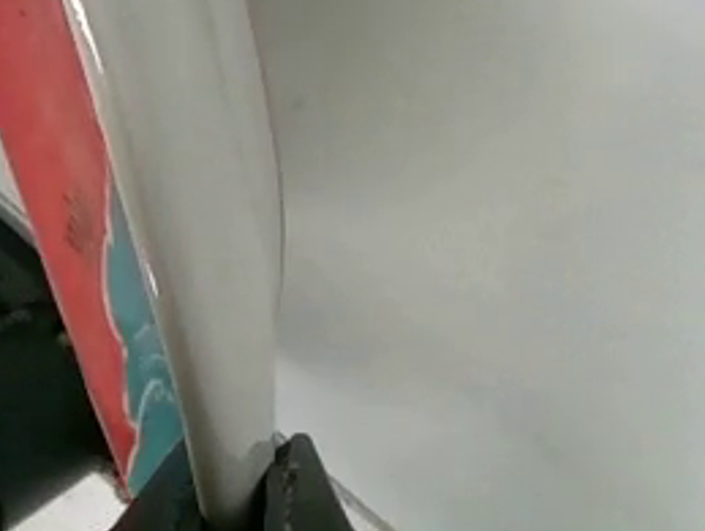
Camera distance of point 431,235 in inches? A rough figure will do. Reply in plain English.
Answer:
Point 431,235 sits about 10 inches away.
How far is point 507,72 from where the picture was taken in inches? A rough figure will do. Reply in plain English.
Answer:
About 9 inches from the camera.
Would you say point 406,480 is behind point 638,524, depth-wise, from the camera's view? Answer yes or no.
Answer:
Yes.
